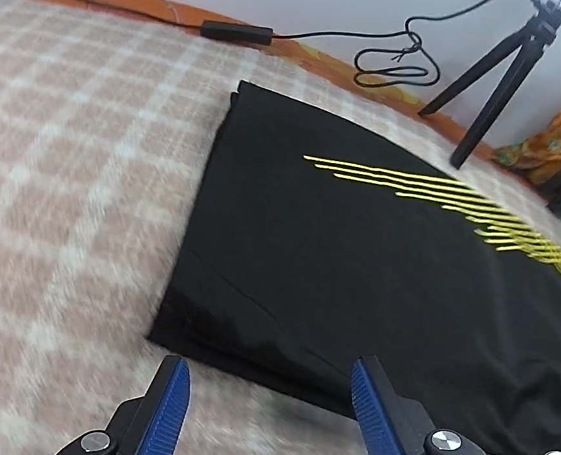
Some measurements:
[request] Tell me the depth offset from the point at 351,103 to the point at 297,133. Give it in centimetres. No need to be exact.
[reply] -9 cm
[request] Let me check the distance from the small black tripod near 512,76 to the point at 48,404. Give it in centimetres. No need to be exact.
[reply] 43 cm
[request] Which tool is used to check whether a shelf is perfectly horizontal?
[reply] A spirit level.
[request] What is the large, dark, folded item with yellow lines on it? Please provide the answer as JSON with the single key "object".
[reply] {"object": "folded black cloth"}
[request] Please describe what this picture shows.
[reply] A folded black fabric item with yellow stripes lies on a pale checked surface in front of two blue gripper fingers, with a black cable and the legs of a black stand in the background.
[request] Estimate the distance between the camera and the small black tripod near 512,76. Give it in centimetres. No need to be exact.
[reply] 32 cm
